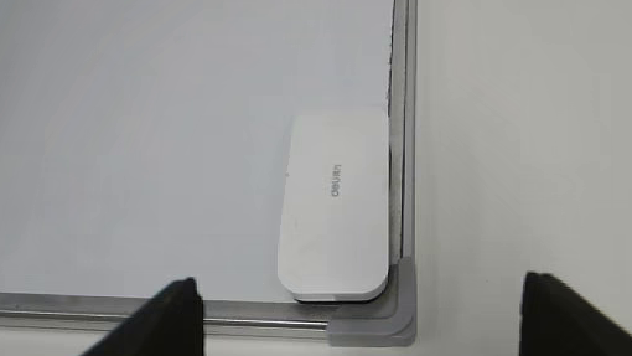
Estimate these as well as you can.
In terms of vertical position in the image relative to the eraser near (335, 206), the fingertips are further down.
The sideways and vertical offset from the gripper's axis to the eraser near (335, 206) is 0.010 metres to the left and 0.079 metres down.
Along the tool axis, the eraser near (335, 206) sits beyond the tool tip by 0.215 metres.
